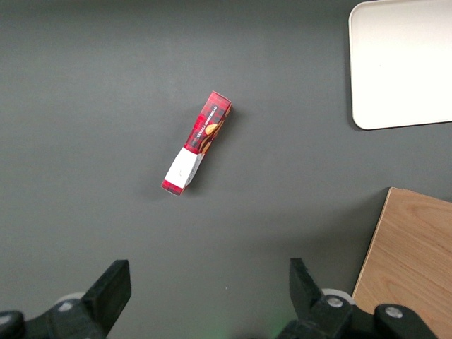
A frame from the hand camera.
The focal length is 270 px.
The forward offset of the plaid box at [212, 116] from the gripper's fingertips along the gripper's pointing direction is 377 millimetres.
Aiming the end effector at the plaid box requires, in the camera image, a move up.
